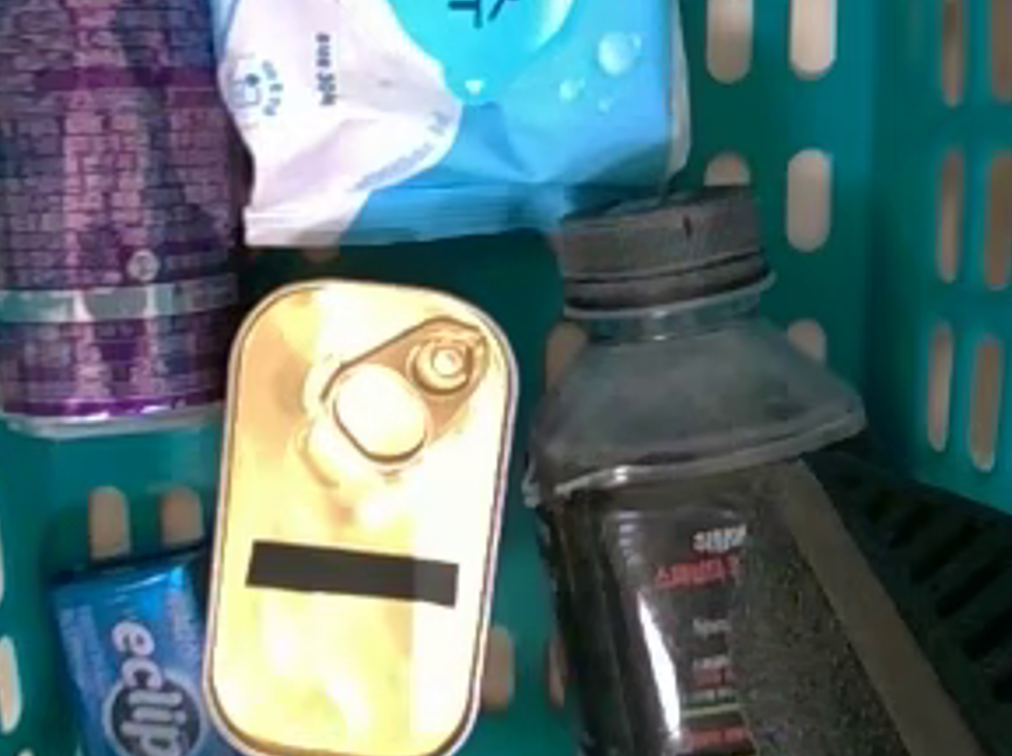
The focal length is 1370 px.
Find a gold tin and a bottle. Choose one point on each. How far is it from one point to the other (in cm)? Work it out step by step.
Gold tin: pixel (365, 446), depth ≈ 27.5 cm
Bottle: pixel (684, 397), depth ≈ 25.7 cm
Difference across the image ≈ 6.0 cm
Depth difference = 27.5 − 25.7 = 1.8 cm
Total distance = √(difference across the image² + depth difference²) = √(6.0² + 1.8²) = 6.3 cm
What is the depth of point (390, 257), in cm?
30.0
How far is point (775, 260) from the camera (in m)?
0.311
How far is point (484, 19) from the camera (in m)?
0.269
